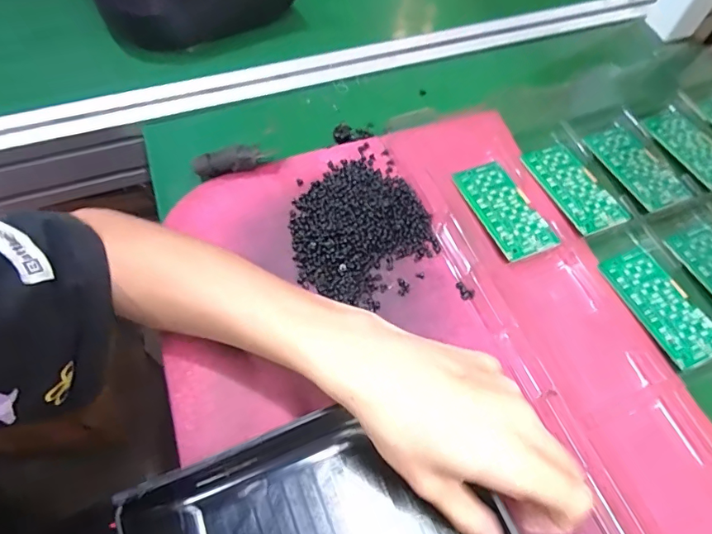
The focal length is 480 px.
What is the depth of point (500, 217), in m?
0.398
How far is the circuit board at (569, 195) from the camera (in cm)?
41.8
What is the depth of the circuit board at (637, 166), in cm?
43.7
